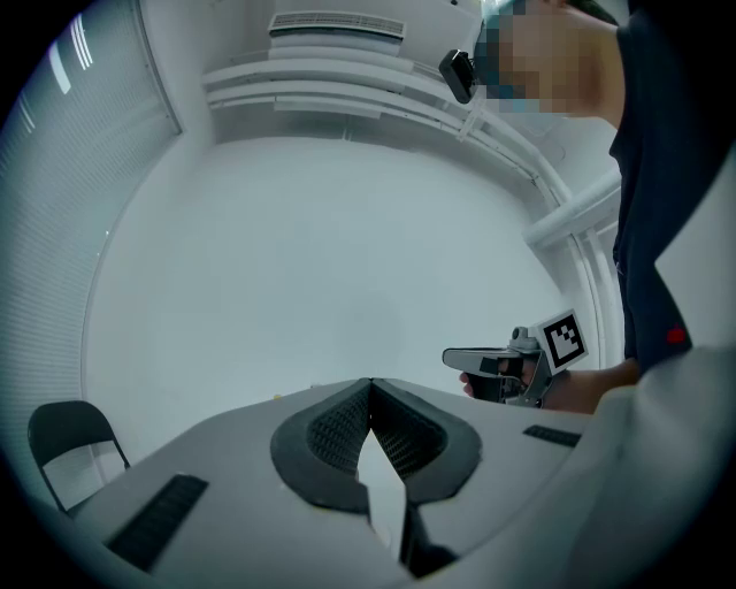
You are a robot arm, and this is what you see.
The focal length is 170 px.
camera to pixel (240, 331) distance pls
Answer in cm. 62.2 centimetres.
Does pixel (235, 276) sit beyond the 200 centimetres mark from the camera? No.
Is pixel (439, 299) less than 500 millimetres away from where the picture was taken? No.
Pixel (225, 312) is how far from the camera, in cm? 62.9 centimetres.
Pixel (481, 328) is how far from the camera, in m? 0.859 metres.
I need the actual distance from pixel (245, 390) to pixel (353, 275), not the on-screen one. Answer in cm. 68.0 centimetres.
